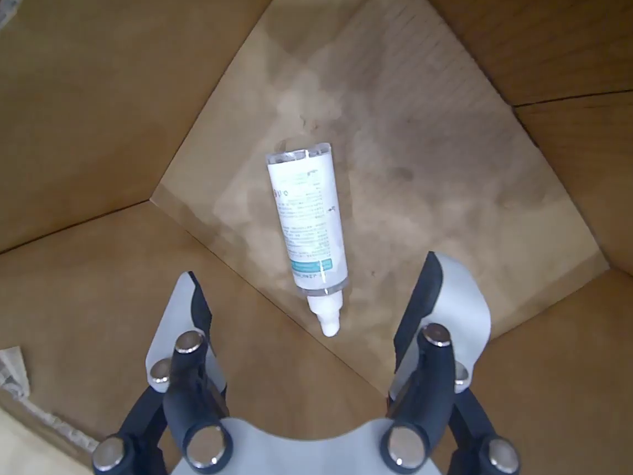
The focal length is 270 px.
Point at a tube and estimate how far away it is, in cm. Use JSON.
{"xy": [306, 220], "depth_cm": 16.4}
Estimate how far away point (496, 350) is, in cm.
21.8
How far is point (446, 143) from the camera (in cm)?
16.9
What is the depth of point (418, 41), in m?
0.148
